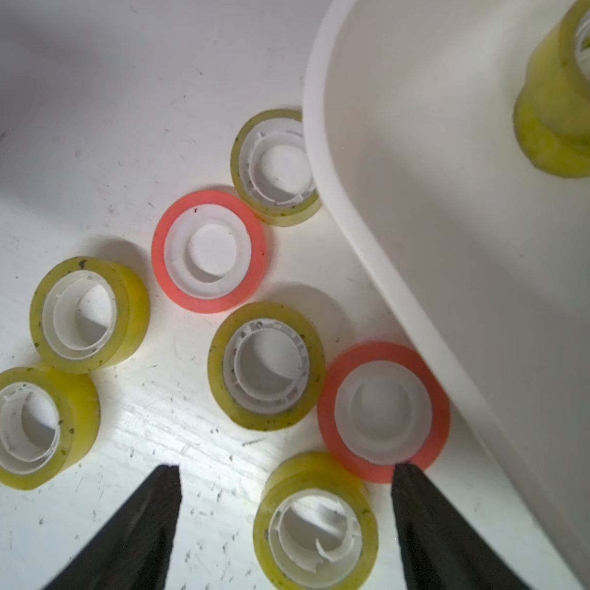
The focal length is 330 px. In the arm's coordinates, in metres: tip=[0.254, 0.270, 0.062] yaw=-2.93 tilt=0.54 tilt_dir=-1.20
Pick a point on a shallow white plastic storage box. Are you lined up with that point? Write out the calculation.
Shallow white plastic storage box: at (351, 215)
Spot straight below the gripper: (293, 434)
Gap right in the image ≈ 0.018 m
Gap up in the image ≈ 0.068 m
Image right, in the arm's axes = (cos(yaw), sin(yaw)) = (cos(-2.93), sin(-2.93)) = (-0.978, -0.210)
Image up, in the arm's axes = (-sin(yaw), cos(yaw)) = (0.210, -0.978)
Move = gap right × image right + gap up × image up = 0.018 × (-0.978, -0.210) + 0.068 × (0.210, -0.978) = (-0.003, -0.070) m
Goal = tip + move = (0.254, 0.270) + (-0.003, -0.070) = (0.251, 0.200) m
Length of the move = √((-0.003)² + (-0.070)²) = 0.070 m
Lined up (within 0.02 m)? 0.070 ≥ 0.02, so no
